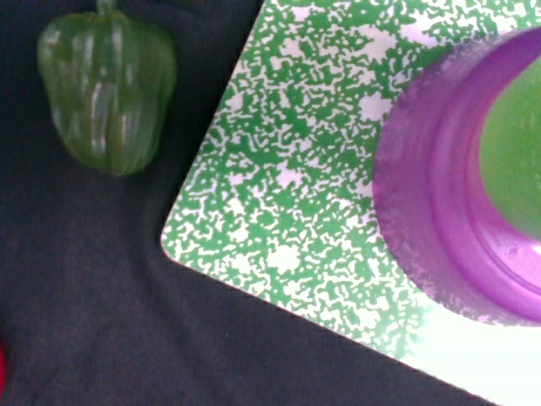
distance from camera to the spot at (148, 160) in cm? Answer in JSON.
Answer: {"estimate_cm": 19.9}
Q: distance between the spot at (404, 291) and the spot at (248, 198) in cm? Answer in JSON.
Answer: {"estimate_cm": 7.4}
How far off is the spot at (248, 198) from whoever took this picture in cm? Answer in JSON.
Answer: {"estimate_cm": 21.0}
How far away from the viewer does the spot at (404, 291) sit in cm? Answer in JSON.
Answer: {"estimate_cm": 21.0}
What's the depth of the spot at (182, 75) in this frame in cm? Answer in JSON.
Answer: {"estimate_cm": 21.6}
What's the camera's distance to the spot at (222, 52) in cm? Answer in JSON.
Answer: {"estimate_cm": 21.6}
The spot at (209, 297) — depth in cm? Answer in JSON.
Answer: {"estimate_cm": 21.8}
